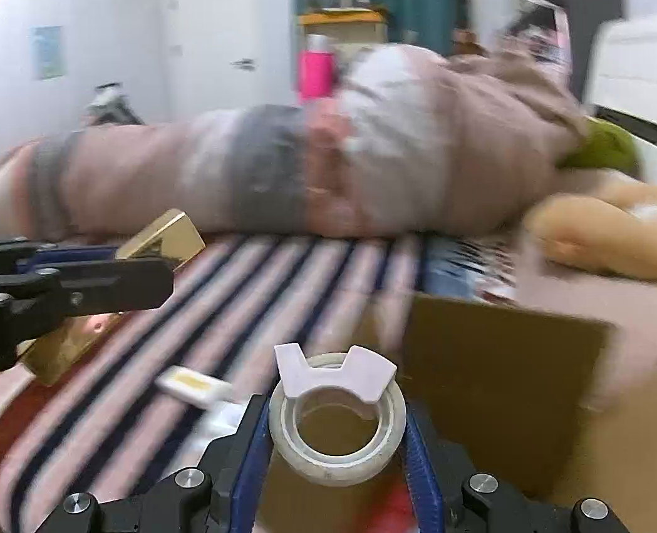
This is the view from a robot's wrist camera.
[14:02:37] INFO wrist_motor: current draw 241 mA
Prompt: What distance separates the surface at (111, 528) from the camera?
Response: about 5.5 cm

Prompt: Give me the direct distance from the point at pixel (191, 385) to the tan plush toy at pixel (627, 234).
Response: about 55.4 cm

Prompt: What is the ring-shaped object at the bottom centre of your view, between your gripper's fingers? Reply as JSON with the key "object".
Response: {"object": "roll of tape"}

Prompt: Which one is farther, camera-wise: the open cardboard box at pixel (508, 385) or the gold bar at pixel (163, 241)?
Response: the open cardboard box

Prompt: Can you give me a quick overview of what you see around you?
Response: I'm in a bedroom, looking across a bed with a striped cover and a large bundled blanket in pink, white and grey. My gripper is in the foreground, with a cardboard box below it and a shiny gold object to the left. A white door and a wall are visible in the background.

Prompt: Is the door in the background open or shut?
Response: Shut

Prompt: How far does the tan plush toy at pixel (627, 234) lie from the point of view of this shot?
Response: about 38.4 cm

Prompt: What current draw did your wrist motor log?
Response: My wrist motor logged a current draw of 241 mA.

